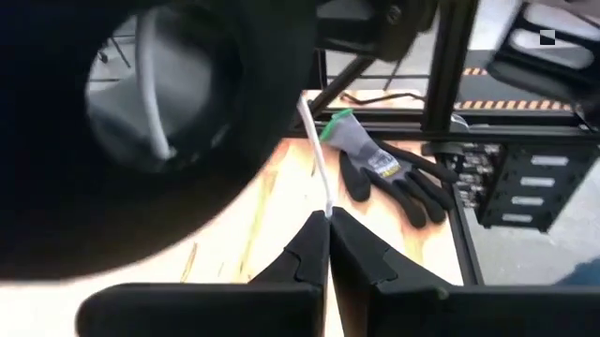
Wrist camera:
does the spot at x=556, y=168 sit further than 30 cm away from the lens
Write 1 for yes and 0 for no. 1
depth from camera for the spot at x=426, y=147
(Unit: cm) About 46.8 cm
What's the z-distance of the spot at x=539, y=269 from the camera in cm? About 106.3 cm
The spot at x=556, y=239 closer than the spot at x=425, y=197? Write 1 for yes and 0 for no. 0
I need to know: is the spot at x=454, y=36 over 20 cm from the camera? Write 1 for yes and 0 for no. 1
